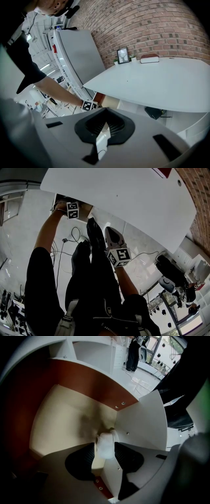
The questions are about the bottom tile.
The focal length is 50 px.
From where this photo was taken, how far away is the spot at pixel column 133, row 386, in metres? 0.702
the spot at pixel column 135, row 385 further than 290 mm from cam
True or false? True
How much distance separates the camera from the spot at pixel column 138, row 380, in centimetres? 60.9
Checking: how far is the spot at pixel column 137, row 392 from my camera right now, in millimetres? 668
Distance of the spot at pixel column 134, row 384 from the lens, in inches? 26.9
